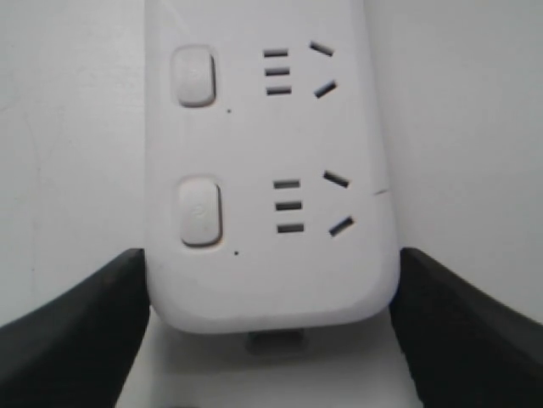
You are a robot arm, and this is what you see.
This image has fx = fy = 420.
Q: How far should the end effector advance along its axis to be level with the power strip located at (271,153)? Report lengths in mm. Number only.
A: 13
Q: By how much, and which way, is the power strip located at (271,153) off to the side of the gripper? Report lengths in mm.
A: 1 to the left
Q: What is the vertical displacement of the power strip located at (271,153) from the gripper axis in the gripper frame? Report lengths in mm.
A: 39 up
